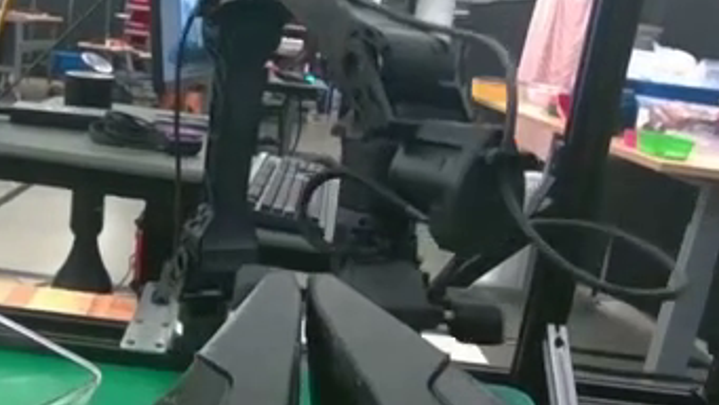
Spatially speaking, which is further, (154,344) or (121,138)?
(121,138)

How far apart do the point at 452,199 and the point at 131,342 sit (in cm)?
45.1

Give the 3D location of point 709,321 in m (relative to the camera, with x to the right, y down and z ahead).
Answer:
(1.141, 0.393, 2.496)

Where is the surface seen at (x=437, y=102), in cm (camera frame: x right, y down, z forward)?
(5.1, -6.9, 48.2)

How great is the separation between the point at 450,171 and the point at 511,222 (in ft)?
0.191

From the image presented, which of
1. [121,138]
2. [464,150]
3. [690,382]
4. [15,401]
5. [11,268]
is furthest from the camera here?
[11,268]

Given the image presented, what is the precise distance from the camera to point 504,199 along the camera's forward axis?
0.443m

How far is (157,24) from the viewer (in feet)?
3.165

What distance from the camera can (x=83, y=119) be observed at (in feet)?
3.787

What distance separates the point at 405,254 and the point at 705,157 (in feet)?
6.052

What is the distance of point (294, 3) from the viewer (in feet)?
1.797

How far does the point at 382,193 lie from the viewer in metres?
0.462

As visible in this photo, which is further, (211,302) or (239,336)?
(211,302)

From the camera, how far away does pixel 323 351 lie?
0.089 meters

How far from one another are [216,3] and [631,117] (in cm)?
200.5

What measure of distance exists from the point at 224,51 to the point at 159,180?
17.32 inches

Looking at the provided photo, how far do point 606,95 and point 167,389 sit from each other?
51.9cm

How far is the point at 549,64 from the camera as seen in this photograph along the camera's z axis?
12.705 feet

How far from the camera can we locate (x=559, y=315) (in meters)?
0.769

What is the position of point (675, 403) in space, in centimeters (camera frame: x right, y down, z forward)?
(35.0, 22.6, 84.3)

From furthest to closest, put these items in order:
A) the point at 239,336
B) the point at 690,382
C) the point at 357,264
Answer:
the point at 690,382, the point at 357,264, the point at 239,336

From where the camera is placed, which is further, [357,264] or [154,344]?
[154,344]

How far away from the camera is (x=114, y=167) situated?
1.017m
